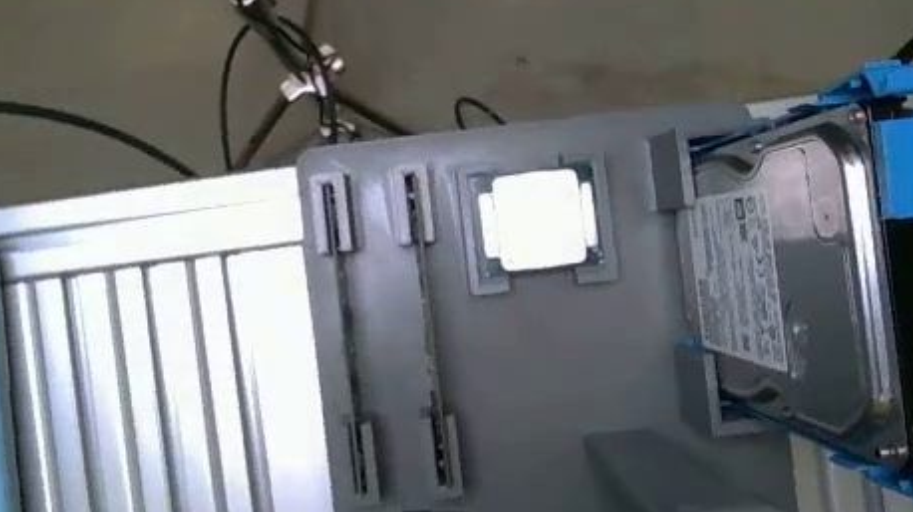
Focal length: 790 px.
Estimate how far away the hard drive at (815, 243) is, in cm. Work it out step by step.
Real size ≈ 10.3 cm
Edges: (798, 118), (844, 454)
Size in pixels = √((844 - 798)² + (454 - 118)²) = 339 px
Distance = focal length × real size / size in pixels = 790 × 10.3 / 339 = 24.0 cm
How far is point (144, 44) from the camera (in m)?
1.26
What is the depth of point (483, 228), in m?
0.35
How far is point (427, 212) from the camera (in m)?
0.34
